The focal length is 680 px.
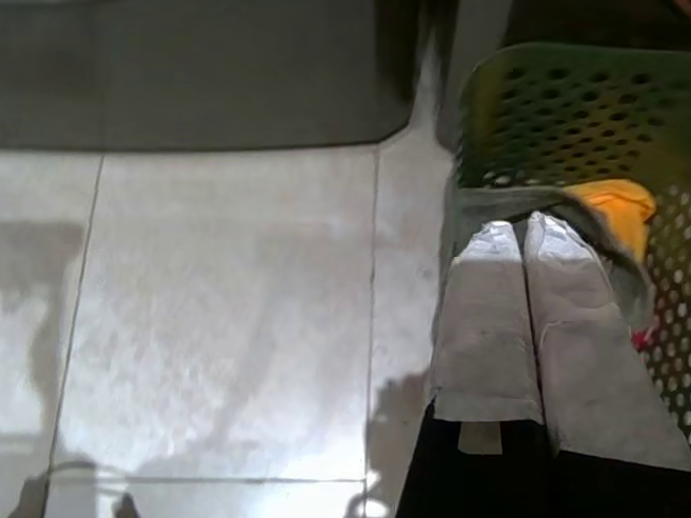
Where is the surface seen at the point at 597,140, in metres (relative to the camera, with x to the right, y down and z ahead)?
(0.266, -0.126, 0.680)

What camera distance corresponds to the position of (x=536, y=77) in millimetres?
593

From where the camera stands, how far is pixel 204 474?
0.762m

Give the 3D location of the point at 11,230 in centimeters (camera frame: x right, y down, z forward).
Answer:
(-38.2, -3.3, 86.0)

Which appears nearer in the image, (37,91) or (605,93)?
(605,93)

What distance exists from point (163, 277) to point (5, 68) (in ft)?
0.867

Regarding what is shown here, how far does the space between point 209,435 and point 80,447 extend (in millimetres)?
133

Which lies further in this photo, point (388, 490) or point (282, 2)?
point (388, 490)

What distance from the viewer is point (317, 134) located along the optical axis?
840 millimetres

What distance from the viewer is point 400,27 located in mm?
662

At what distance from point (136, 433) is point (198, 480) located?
86 mm

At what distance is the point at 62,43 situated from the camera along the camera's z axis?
672mm

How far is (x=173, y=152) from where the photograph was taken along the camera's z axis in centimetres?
88.1

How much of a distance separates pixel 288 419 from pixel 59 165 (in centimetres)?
41.8

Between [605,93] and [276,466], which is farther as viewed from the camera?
[276,466]

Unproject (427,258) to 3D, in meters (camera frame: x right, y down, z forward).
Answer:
(0.103, -0.001, 0.830)

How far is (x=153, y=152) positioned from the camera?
87.8 cm

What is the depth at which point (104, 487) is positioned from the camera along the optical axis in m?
0.764

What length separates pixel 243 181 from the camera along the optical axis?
0.871 meters

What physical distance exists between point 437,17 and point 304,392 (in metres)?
0.435

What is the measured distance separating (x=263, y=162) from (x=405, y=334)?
282mm
